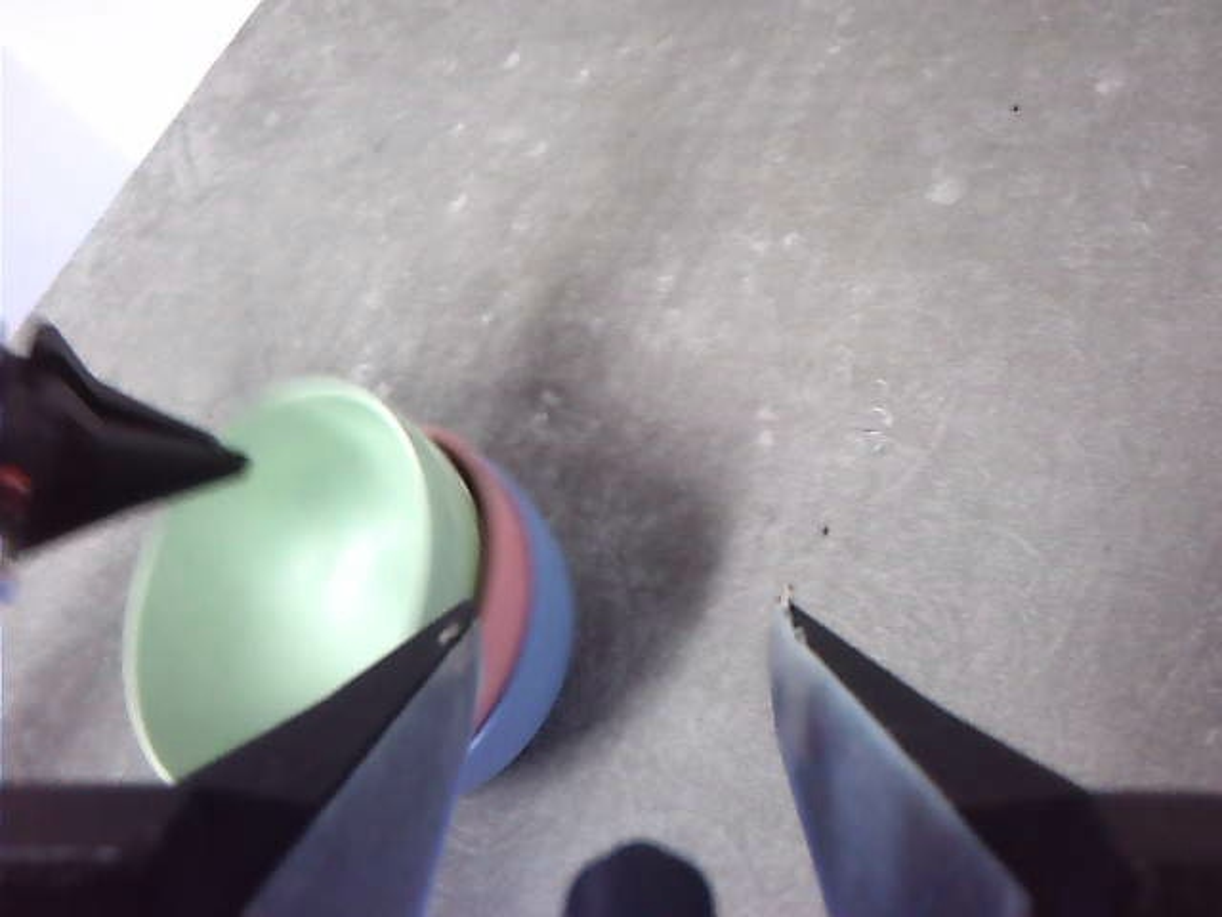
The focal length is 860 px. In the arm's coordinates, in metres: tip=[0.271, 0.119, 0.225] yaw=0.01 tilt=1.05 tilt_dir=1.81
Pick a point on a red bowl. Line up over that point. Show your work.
Red bowl: pixel (501, 575)
Going straight down, the gripper lands at: (852, 877)
Error right in the picture ≈ -0.088 m
Error up in the picture ≈ 0.080 m
Picture right, in the arm's axes = (cos(yaw), sin(yaw)) = (cos(0.01), sin(0.01)) = (1.000, 0.010)
Picture up, in the arm's axes = (-sin(yaw), cos(yaw)) = (-0.010, 1.000)
Move = error right × picture right + error up × picture up = -0.088 × (1.000, 0.010) + 0.080 × (-0.010, 1.000) = (-0.089, 0.079) m
Goal = tip + move = (0.271, 0.119) + (-0.089, 0.079) = (0.182, 0.198) m
Length of the move = √((-0.089)² + 0.079²) = 0.119 m
Lined up to begin with (within 0.02 m)? 0.119 ≥ 0.02, so no
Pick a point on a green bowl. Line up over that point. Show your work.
Green bowl: pixel (289, 575)
Going straight down, the gripper lands at: (852, 877)
Error right in the picture ≈ -0.190 m
Error up in the picture ≈ 0.105 m
Picture right, in the arm's axes = (cos(yaw), sin(yaw)) = (cos(0.01), sin(0.01)) = (1.000, 0.010)
Picture up, in the arm's axes = (-sin(yaw), cos(yaw)) = (-0.010, 1.000)
Move = error right × picture right + error up × picture up = -0.190 × (1.000, 0.010) + 0.105 × (-0.010, 1.000) = (-0.191, 0.103) m
Goal = tip + move = (0.271, 0.119) + (-0.191, 0.103) = (0.080, 0.222) m
Length of the move = √((-0.191)² + 0.103²) = 0.217 m
Lined up to begin with (within 0.02 m)? 0.217 ≥ 0.02, so no
